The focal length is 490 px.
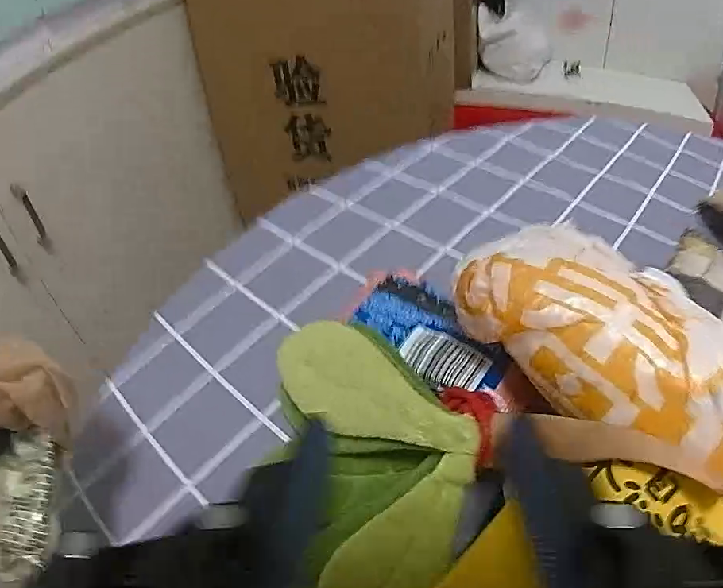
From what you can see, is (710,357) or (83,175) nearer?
(710,357)

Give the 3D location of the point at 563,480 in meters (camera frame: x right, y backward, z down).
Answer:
(0.039, -0.086, 0.037)

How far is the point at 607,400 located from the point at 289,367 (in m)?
0.10

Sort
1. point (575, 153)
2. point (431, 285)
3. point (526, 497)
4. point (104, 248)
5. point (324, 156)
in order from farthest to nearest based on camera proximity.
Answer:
point (324, 156) > point (104, 248) > point (575, 153) > point (431, 285) > point (526, 497)

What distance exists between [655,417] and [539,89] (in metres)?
1.21

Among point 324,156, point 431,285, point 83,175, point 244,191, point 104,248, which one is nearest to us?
point 431,285

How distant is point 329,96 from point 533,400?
0.81 metres

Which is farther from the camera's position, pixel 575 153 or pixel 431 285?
pixel 575 153

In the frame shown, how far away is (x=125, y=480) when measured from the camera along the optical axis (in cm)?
16.3

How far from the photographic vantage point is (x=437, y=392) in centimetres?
15.3

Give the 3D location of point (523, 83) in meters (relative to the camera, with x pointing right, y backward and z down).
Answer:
(0.411, -1.144, -0.555)

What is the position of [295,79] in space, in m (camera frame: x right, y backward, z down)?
(-0.130, -0.839, -0.393)

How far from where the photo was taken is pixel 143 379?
198 millimetres

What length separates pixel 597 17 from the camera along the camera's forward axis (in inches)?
44.60

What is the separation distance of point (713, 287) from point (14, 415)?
0.23 m

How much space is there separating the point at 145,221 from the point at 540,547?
36.55 inches

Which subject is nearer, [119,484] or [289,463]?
[289,463]

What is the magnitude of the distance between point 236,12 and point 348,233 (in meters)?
0.74

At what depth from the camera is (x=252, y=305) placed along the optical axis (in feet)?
0.73

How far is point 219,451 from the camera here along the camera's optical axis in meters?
0.17

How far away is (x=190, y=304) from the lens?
0.23 metres

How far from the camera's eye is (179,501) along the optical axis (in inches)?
6.14

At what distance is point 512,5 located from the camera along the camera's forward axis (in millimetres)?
1123
